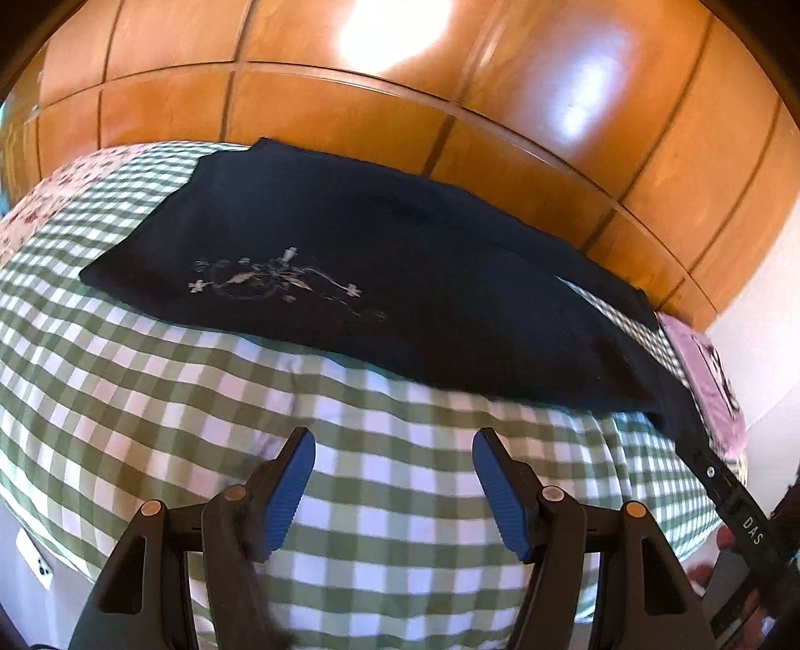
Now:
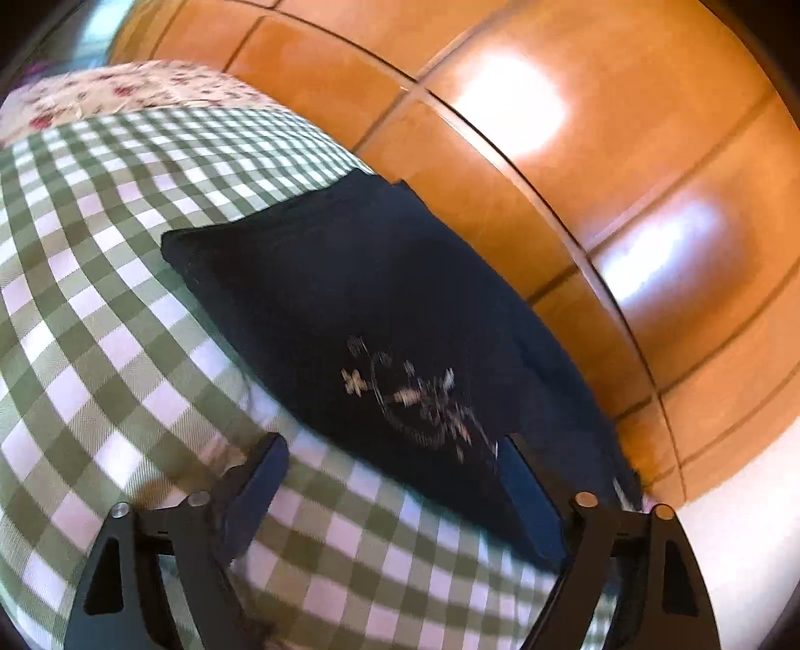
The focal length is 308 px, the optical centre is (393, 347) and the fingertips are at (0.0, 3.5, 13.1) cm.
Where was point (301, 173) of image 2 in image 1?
[167, 185]
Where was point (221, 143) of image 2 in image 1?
[105, 204]
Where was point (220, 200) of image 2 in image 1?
[112, 237]
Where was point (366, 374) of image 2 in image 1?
[207, 278]
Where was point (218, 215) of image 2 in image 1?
[111, 246]
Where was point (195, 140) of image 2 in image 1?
[88, 214]
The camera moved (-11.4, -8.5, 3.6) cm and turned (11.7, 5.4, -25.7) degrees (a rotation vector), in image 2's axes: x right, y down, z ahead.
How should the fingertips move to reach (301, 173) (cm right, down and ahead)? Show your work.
Same point in image 1: (167, 185)
Lens distortion: too large to triangulate
Estimated depth ≈ 24.3 cm
Right of the camera ≈ -8.5 cm
Down from the camera ≈ -16.1 cm
Offset = (right, down, depth) - fingertips = (-8.5, -16.1, 24.3) - (0.0, 3.5, 13.1) = (-8.5, -19.6, 11.2) cm
Is that point where the fingertips would close? no
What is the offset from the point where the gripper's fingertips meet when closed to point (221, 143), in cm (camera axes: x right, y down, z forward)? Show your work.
Same point in image 1: (105, 204)
Lens distortion: too large to triangulate
Estimated depth ≈ 18.3 cm
Right of the camera ≈ -14.2 cm
Down from the camera ≈ -16.8 cm
Offset = (right, down, depth) - fingertips = (-14.2, -16.8, 18.3) - (0.0, 3.5, 13.1) = (-14.2, -20.3, 5.2) cm
Is that point where the fingertips would close? no
